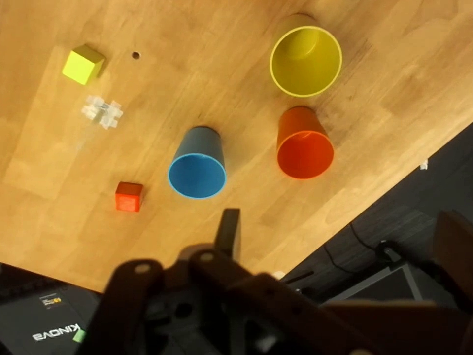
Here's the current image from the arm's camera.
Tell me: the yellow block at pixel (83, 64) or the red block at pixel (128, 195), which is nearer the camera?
The yellow block is the nearer one.
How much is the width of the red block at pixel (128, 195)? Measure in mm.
37 millimetres or so.
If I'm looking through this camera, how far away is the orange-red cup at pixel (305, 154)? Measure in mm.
That's 511 millimetres.
